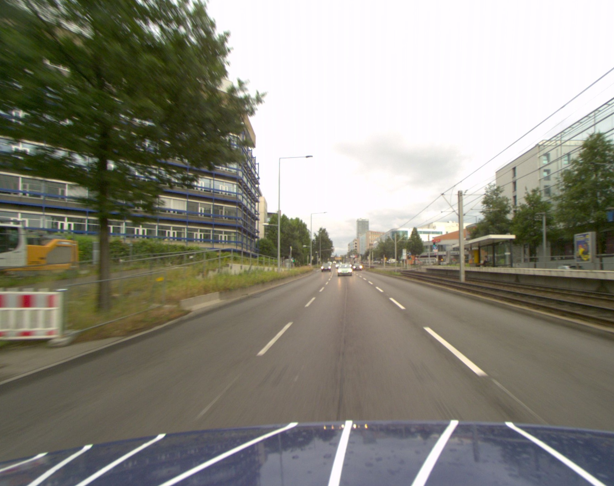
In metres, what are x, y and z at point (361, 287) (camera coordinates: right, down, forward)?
(3.51, 2.83, 19.01)

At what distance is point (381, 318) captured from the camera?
8643 millimetres

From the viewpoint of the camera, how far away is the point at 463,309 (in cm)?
951

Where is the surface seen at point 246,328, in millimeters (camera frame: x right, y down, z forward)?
(-1544, 2289, 8414)

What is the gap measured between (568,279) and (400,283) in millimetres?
10081

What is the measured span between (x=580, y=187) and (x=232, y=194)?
152 feet

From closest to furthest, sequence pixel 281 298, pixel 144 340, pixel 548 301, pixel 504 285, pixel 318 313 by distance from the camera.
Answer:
pixel 144 340 → pixel 318 313 → pixel 548 301 → pixel 281 298 → pixel 504 285

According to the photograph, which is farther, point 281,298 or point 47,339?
point 281,298

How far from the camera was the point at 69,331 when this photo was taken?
7.77 meters

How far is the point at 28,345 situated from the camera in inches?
258

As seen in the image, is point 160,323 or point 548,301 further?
point 548,301

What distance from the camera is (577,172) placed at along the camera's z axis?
103 feet

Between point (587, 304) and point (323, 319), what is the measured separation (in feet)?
34.4

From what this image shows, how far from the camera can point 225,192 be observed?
5108 cm

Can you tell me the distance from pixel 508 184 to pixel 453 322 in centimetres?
6577

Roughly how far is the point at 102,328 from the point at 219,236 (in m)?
49.0

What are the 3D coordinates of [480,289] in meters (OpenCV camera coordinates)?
(10.52, 2.81, 17.41)

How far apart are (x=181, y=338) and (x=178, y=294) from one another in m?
3.31

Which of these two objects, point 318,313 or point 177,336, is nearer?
point 177,336

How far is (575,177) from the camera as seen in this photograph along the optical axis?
3061cm

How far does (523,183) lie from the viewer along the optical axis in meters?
54.5

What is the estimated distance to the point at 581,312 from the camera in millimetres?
9134

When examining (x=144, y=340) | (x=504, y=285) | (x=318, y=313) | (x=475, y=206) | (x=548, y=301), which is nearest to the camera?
(x=144, y=340)
